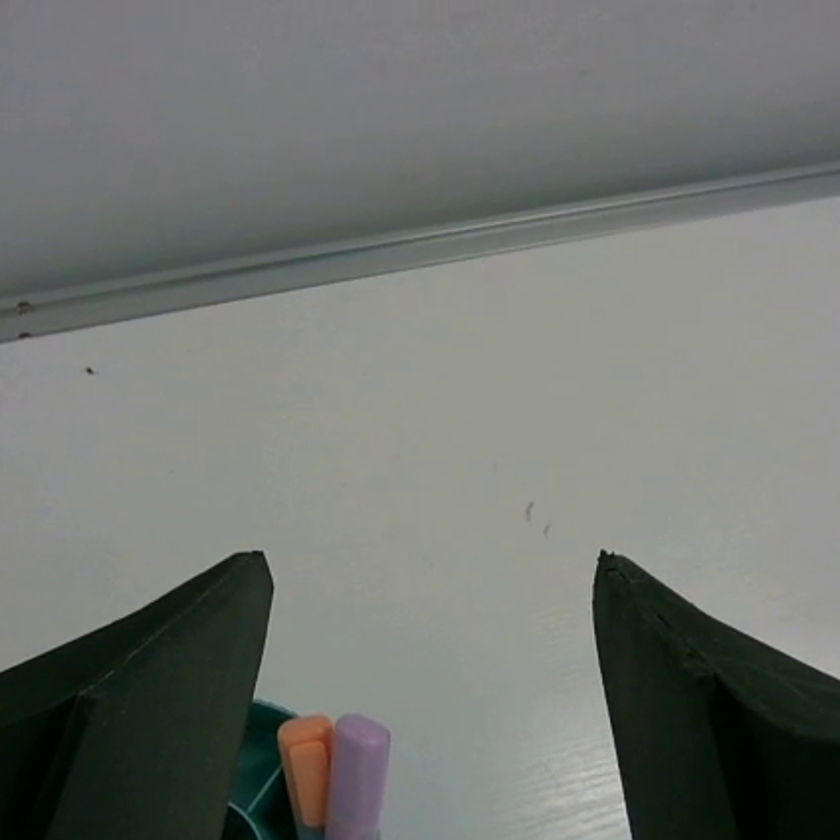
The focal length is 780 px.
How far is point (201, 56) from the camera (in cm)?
47.1
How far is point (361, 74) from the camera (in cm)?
51.2
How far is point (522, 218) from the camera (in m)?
0.633
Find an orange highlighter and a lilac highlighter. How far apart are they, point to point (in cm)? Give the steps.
Orange highlighter: pixel (304, 737), depth ≈ 31.8 cm
Lilac highlighter: pixel (361, 741), depth ≈ 29.8 cm
Difference across the image ≈ 2.7 cm
Depth difference = 31.8 - 29.8 = 2.0 cm
Total distance = √(difference across the image² + depth difference²) = √(2.7² + 2.0²) = 3.4 cm
